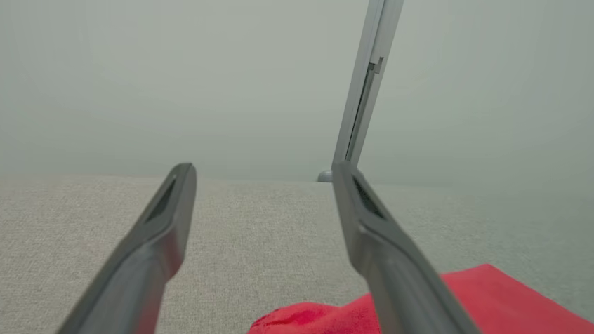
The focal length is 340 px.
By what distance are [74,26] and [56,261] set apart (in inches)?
18.37

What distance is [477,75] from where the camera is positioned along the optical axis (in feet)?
2.507

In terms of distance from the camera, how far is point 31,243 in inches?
11.41

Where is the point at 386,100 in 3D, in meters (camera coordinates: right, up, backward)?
(0.195, 0.145, -0.758)

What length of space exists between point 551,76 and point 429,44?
1.048ft

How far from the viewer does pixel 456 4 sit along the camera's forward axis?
26.91 inches

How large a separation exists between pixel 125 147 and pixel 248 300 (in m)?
0.531

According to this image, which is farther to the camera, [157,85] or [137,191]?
[157,85]

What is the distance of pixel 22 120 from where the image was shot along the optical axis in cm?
60.8

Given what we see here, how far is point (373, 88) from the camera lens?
73.7 cm

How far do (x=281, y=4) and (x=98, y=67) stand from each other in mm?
354

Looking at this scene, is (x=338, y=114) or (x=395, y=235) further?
(x=338, y=114)

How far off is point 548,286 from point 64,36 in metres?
0.764

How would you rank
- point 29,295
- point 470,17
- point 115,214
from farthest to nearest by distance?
1. point 470,17
2. point 115,214
3. point 29,295

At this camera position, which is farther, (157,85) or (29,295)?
(157,85)

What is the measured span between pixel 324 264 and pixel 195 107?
0.462m

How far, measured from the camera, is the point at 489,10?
2.297 feet

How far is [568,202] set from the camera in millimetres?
562

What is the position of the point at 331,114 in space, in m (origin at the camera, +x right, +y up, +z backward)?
(0.074, 0.113, -0.738)

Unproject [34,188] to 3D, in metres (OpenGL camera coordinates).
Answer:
(-0.305, -0.026, -0.377)

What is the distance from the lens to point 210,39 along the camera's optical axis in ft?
2.018

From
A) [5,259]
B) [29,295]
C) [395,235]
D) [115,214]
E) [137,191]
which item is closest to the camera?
[395,235]

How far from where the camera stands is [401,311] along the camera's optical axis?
67mm
